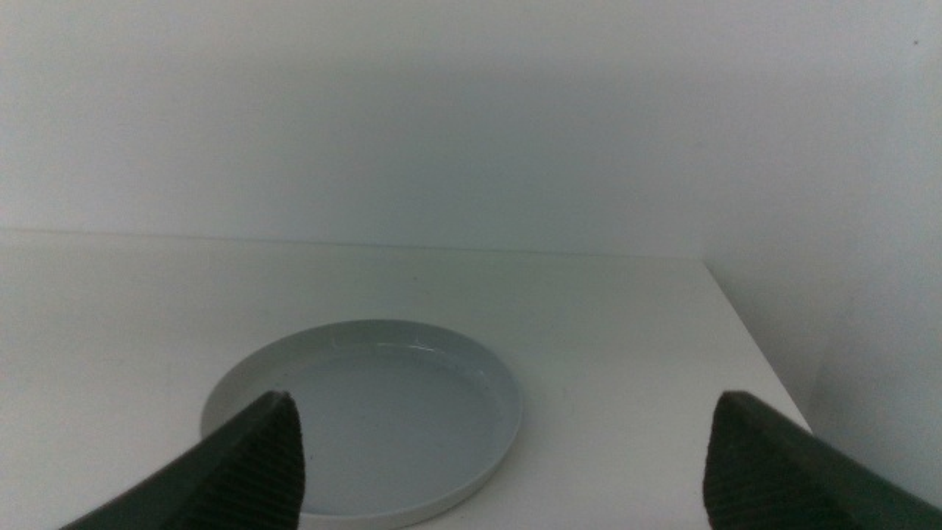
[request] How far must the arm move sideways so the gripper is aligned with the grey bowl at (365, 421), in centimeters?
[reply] 6.9 centimeters left
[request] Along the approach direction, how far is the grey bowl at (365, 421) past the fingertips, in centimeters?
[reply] 24.5 centimeters
